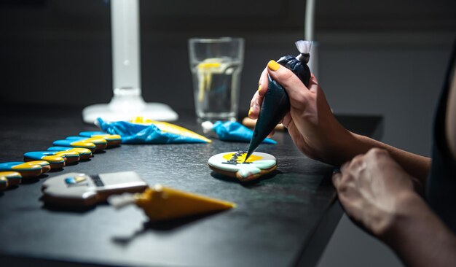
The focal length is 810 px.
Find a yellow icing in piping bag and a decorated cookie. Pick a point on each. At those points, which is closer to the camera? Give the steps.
Yellow icing in piping bag: at (170, 203), depth ~ 81.3 cm
Decorated cookie: at (242, 167), depth ~ 95.2 cm
Depths: 81.3 < 95.2
Closer to the camera: yellow icing in piping bag
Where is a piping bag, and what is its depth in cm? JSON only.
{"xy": [279, 95], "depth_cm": 99.6}
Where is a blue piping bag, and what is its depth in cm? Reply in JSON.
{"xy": [145, 133], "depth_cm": 120.1}
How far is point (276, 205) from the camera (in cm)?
87.3
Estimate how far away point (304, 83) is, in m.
1.020
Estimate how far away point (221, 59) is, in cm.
146.0
